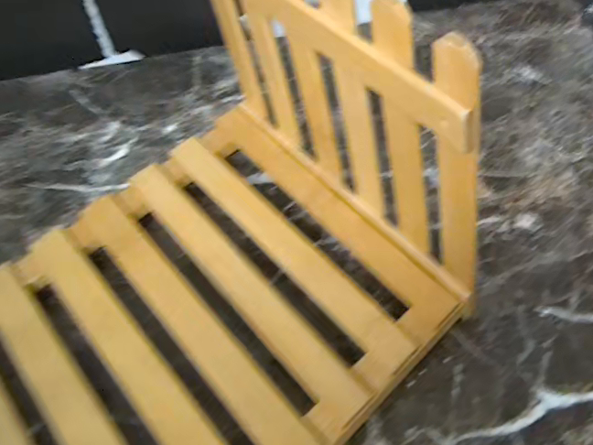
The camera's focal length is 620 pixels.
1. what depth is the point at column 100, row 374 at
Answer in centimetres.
Somewhere near 36 cm.
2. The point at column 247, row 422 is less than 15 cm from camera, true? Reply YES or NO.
NO
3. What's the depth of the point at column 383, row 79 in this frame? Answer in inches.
Close to 10 in.
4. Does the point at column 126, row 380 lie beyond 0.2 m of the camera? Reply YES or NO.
YES
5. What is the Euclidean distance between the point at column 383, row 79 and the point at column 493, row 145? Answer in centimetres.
approx 18 cm
